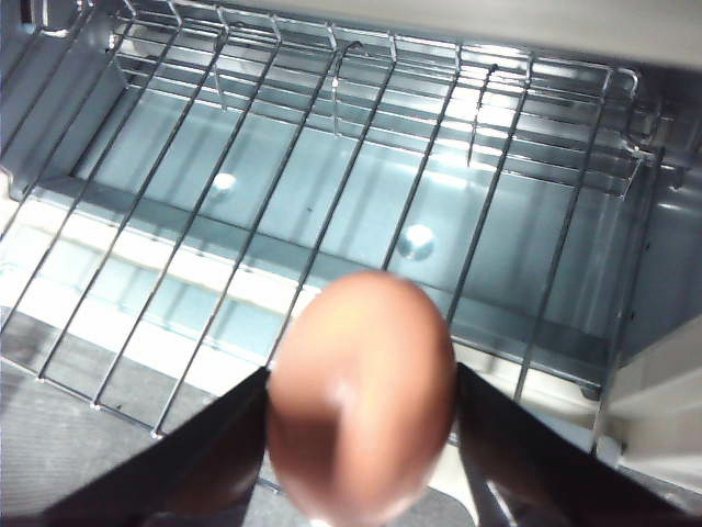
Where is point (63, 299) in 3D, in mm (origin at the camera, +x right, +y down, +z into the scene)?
(-129, 16, 216)

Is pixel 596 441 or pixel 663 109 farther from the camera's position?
pixel 663 109

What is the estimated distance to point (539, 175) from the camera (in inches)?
8.67

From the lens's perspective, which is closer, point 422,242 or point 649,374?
point 649,374

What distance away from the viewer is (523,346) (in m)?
0.17

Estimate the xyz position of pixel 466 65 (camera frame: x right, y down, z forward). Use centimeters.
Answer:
(4.9, -9.0, 22.6)

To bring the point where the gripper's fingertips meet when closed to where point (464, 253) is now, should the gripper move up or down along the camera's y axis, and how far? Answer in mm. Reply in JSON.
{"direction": "up", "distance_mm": 33}

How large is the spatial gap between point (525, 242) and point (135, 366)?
190 mm

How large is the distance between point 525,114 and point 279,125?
0.12 metres

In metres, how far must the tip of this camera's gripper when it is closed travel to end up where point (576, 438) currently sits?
0.08

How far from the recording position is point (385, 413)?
0.298 feet

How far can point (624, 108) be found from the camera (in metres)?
0.21

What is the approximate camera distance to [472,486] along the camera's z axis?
4.13 inches

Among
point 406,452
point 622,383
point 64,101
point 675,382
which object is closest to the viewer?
point 406,452

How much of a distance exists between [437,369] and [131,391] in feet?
0.61

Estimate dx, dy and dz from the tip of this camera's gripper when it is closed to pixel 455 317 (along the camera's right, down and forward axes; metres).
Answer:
(0.035, -0.009, 0.063)

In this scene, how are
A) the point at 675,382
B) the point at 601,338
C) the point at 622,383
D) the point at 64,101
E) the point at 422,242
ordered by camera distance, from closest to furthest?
the point at 675,382, the point at 622,383, the point at 601,338, the point at 422,242, the point at 64,101

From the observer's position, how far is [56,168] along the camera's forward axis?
0.25m

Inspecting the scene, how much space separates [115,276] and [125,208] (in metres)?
0.04

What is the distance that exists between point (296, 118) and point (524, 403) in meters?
0.17

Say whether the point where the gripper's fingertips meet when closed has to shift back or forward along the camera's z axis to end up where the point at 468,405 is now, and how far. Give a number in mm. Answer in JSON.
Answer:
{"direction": "back", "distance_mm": 21}

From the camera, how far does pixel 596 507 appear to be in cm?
6.6

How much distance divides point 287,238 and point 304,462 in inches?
5.76

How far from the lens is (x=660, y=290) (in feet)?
0.56

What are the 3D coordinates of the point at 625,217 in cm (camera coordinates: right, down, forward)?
(10.9, -1.8, 20.4)

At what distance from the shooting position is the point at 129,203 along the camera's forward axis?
24.0 cm

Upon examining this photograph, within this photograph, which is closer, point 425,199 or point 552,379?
point 552,379
